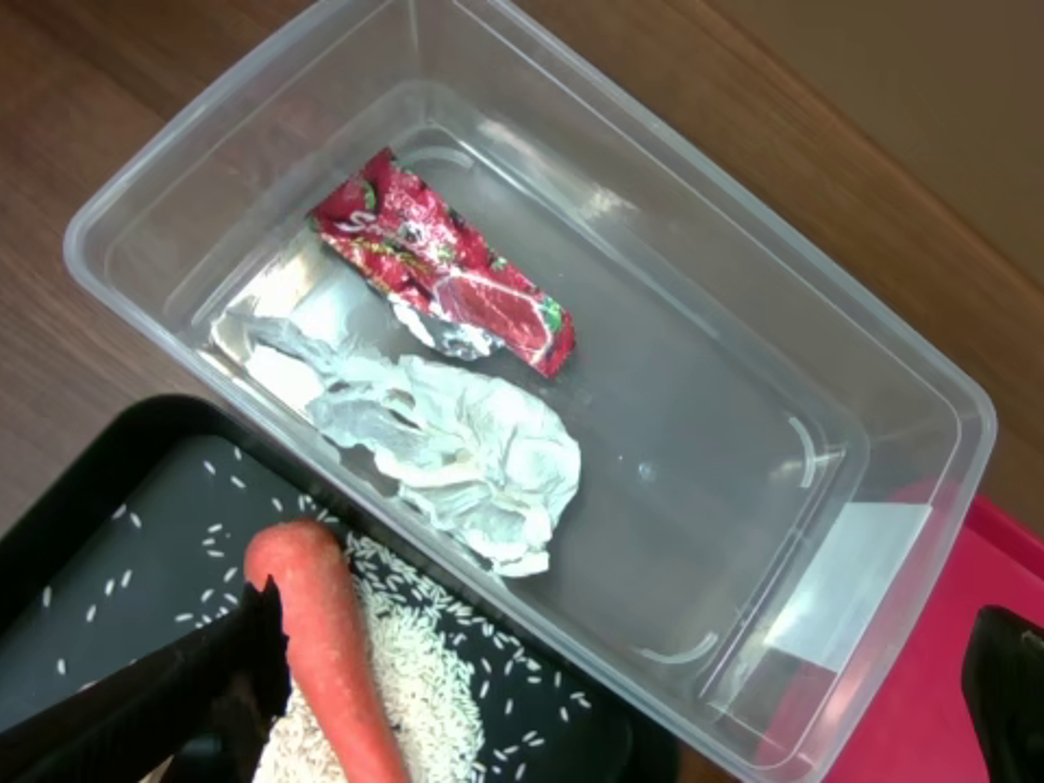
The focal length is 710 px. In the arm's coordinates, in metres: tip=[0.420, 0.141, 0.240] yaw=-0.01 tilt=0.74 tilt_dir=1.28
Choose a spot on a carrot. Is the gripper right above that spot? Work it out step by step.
Carrot: at (294, 551)
Going straight down, the gripper lands at: (512, 598)
Offset right in the picture ≈ -0.083 m
Offset up in the picture ≈ 0.016 m
Picture right, in the arm's axes = (cos(yaw), sin(yaw)) = (cos(-0.01), sin(-0.01)) = (1.000, -0.010)
Picture up, in the arm's axes = (-sin(yaw), cos(yaw)) = (0.010, 1.000)
Move = offset right × picture right + offset up × picture up = -0.083 × (1.000, -0.010) + 0.016 × (0.010, 1.000) = (-0.083, 0.017) m
Target = tip + move = (0.420, 0.141) + (-0.083, 0.017) = (0.337, 0.158) m
Length of the move = √((-0.083)² + 0.017²) = 0.085 m
Lined up (within 0.02 m)? 0.085 ≥ 0.02, so no
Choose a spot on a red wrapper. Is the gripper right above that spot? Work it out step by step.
Red wrapper: at (388, 220)
Going straight down, the gripper lands at: (512, 598)
Offset right in the picture ≈ -0.063 m
Offset up in the picture ≈ 0.174 m
Picture right, in the arm's axes = (cos(yaw), sin(yaw)) = (cos(-0.01), sin(-0.01)) = (1.000, -0.010)
Picture up, in the arm's axes = (-sin(yaw), cos(yaw)) = (0.010, 1.000)
Move = offset right × picture right + offset up × picture up = -0.063 × (1.000, -0.010) + 0.174 × (0.010, 1.000) = (-0.061, 0.175) m
Target = tip + move = (0.420, 0.141) + (-0.061, 0.175) = (0.359, 0.316) m
Length of the move = √((-0.061)² + 0.175²) = 0.185 m
Lined up (within 0.02 m)? 0.185 ≥ 0.02, so no
